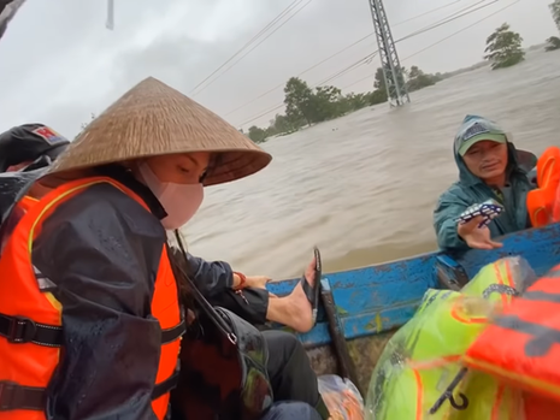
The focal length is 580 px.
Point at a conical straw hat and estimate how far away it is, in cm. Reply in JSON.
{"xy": [163, 135], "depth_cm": 97.6}
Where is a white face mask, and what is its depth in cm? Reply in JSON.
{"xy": [174, 197], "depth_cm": 103.8}
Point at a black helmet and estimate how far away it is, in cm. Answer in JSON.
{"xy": [25, 146], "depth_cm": 177.0}
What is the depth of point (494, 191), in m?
1.98
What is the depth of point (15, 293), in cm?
85.6
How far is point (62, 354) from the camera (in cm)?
83.6
